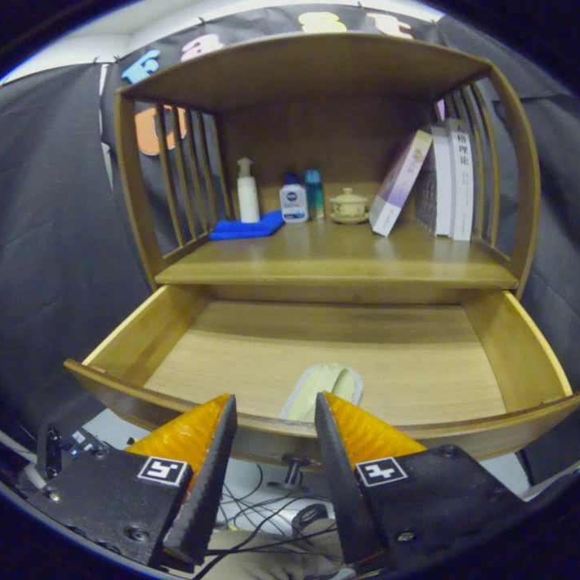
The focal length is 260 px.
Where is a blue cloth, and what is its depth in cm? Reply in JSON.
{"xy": [229, 230], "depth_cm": 51.6}
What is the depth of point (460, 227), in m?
0.37
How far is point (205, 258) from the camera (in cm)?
42.0
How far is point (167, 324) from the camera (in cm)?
37.3
